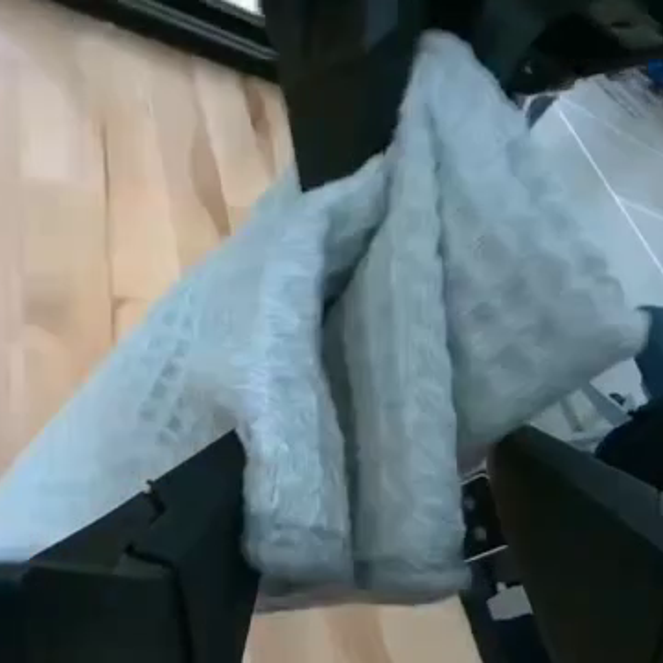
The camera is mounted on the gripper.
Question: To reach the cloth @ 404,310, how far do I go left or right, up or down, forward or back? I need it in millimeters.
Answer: 1 mm to the right, 28 mm up and 9 mm back

